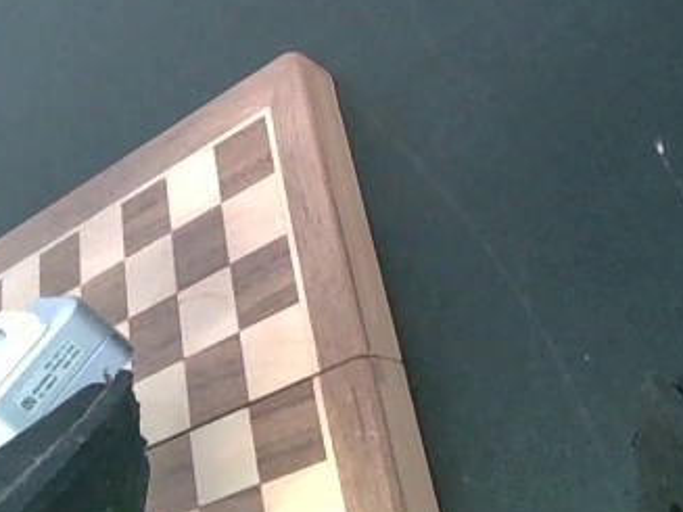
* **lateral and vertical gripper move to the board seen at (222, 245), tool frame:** left by 67 millimeters, then down by 118 millimeters
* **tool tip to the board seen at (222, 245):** 257 millimeters
